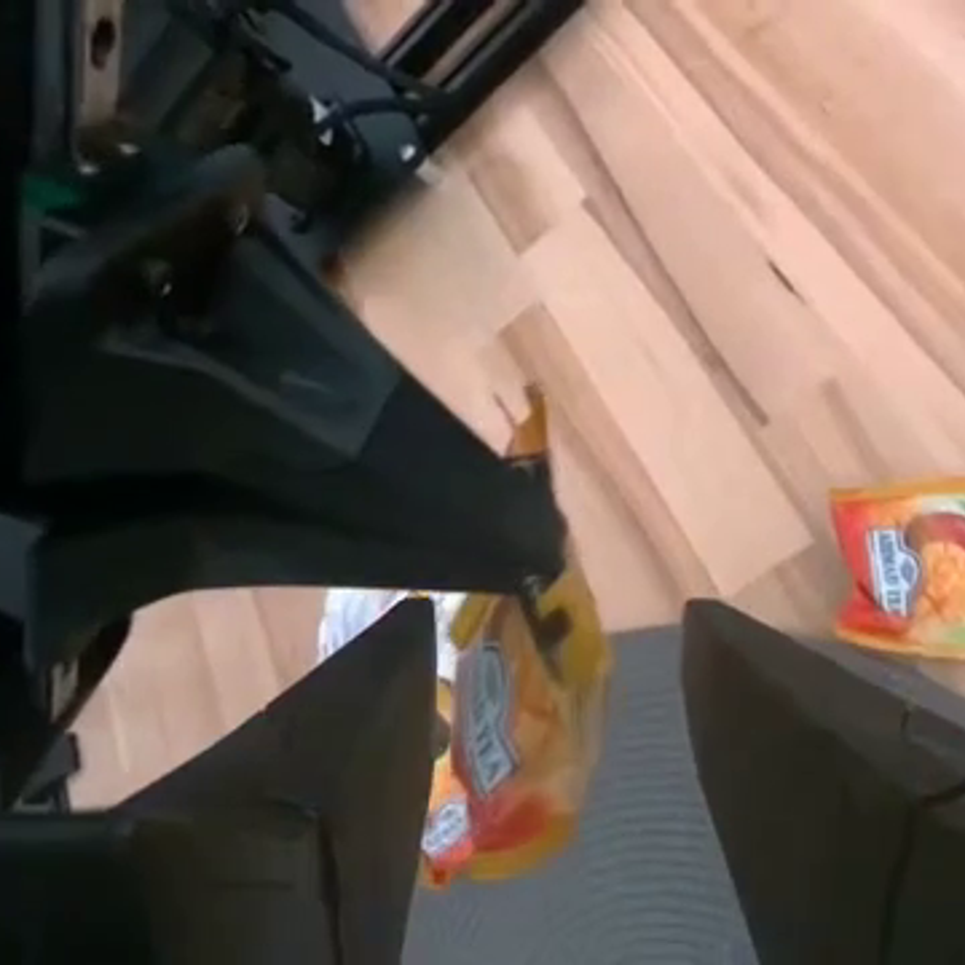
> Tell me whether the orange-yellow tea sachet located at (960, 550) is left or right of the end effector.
Right.
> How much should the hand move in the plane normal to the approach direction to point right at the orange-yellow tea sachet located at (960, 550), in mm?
151 millimetres right and 68 millimetres down.
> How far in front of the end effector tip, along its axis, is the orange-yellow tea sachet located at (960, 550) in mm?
172 millimetres.
